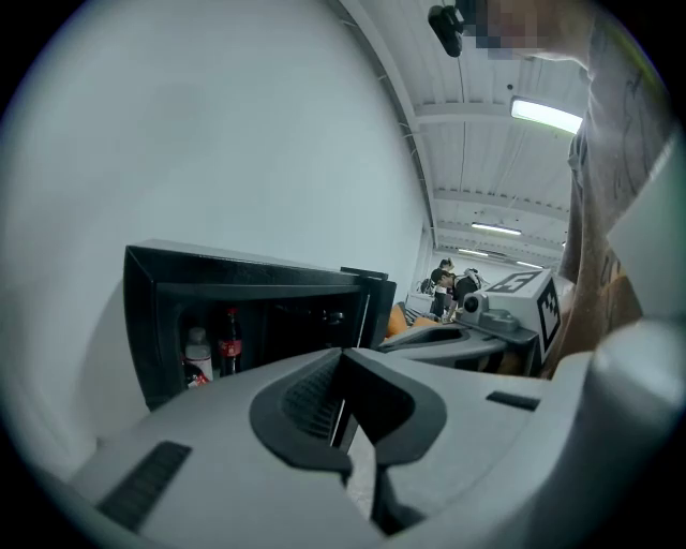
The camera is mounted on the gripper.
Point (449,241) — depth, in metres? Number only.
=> 4.396
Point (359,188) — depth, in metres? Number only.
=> 1.028
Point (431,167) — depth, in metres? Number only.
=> 2.209
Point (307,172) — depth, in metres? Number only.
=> 0.646
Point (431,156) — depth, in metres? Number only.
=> 1.945
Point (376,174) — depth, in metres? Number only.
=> 1.185
